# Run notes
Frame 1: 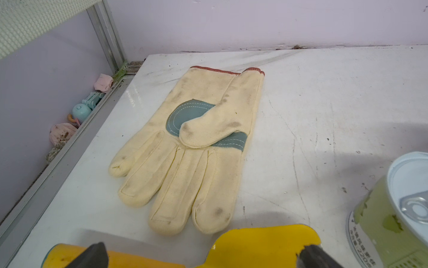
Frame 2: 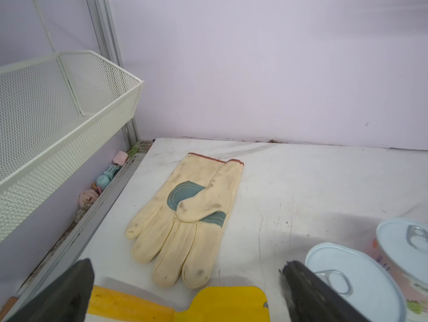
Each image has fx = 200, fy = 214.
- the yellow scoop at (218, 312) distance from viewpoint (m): 0.219
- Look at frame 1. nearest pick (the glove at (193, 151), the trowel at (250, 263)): trowel
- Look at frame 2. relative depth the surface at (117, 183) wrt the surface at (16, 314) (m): 0.356
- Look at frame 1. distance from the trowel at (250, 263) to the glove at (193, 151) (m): 0.114
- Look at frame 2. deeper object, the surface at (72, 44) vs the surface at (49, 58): surface at (72, 44)
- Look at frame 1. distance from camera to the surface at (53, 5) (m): 0.160
